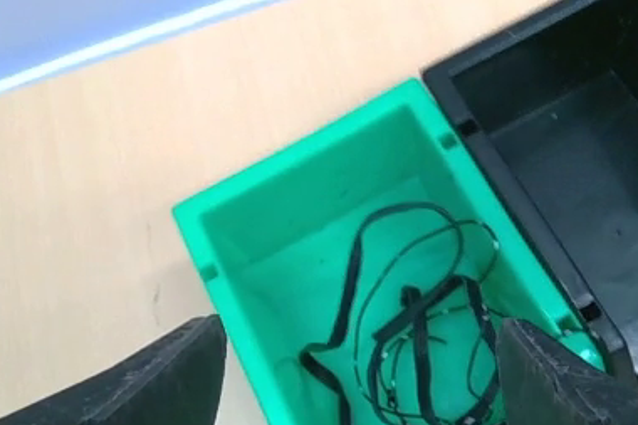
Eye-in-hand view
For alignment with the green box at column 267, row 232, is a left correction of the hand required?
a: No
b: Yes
b
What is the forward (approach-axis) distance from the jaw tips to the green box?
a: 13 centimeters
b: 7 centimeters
a
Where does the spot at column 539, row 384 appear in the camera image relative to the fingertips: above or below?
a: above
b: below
b
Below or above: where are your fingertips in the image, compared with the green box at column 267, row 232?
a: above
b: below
b
